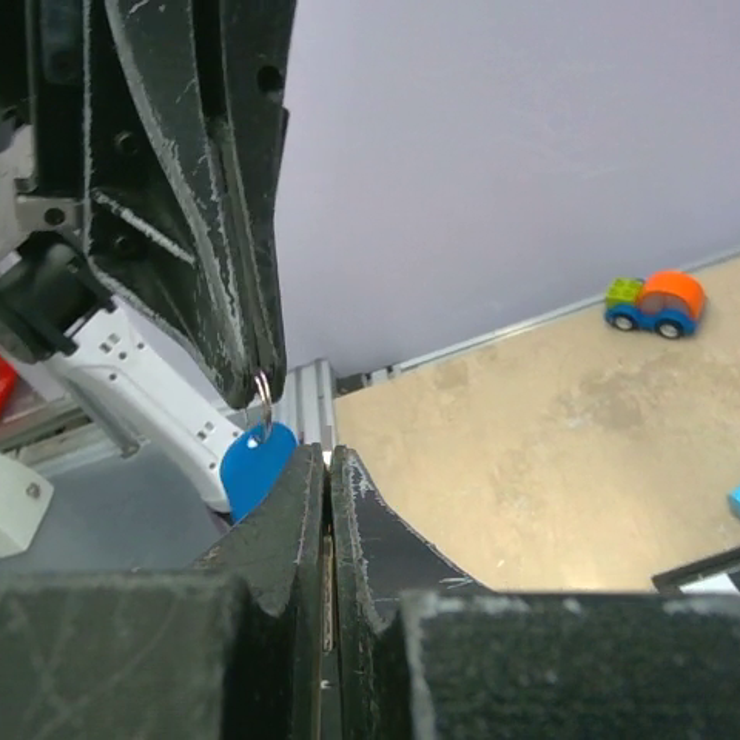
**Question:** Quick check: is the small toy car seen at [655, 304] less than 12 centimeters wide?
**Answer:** yes

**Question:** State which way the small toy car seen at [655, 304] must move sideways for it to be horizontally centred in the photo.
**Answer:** left

